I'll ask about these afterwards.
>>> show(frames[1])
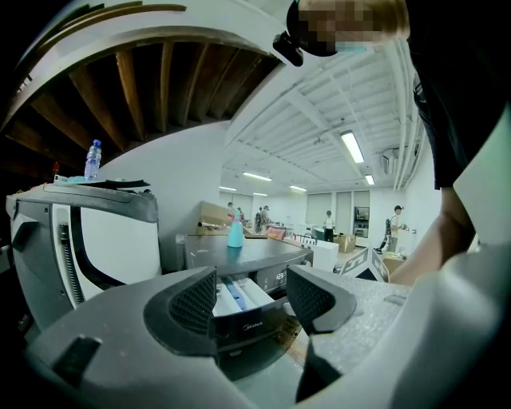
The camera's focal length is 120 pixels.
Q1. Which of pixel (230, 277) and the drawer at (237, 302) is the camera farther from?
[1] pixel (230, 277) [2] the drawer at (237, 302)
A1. 1

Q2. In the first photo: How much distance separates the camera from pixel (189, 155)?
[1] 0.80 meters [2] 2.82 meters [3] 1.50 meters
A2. 3

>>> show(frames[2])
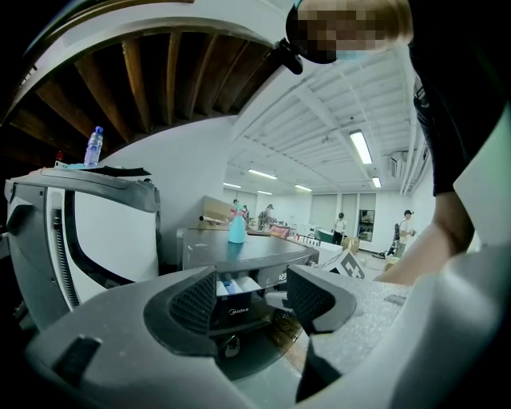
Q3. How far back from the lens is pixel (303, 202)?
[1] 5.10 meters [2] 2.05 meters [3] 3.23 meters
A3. 1

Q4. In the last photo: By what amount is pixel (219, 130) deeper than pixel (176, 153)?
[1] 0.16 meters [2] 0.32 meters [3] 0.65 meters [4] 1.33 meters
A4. 2

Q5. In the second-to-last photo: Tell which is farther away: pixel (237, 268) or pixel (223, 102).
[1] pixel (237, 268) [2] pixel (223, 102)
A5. 2

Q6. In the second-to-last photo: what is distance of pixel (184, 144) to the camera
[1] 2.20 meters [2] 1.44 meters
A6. 2

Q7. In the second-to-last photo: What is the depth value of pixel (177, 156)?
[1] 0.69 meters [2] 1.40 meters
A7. 2

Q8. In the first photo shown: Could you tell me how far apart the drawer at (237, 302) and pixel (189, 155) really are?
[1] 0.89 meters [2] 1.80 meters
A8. 2

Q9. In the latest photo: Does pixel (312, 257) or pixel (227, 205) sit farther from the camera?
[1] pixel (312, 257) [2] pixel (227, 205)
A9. 2

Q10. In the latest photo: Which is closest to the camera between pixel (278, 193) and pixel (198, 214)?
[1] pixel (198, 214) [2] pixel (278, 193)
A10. 1

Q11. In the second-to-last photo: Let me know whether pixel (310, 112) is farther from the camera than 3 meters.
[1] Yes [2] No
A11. 2

